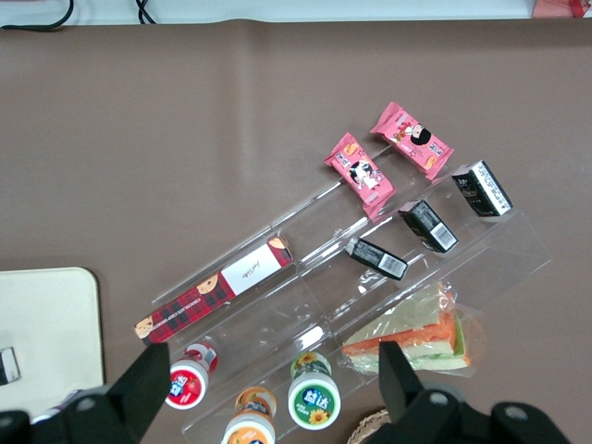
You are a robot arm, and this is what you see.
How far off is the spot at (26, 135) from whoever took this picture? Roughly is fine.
approximately 59 cm
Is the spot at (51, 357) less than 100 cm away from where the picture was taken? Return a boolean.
true
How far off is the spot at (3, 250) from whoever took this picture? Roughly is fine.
approximately 59 cm
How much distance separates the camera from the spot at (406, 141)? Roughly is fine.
approximately 53 cm
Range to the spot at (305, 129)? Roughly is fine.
approximately 60 cm
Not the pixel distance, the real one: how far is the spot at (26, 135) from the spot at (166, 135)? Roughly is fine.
approximately 24 cm
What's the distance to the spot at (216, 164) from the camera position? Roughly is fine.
approximately 60 cm
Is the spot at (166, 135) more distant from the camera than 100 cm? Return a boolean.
false
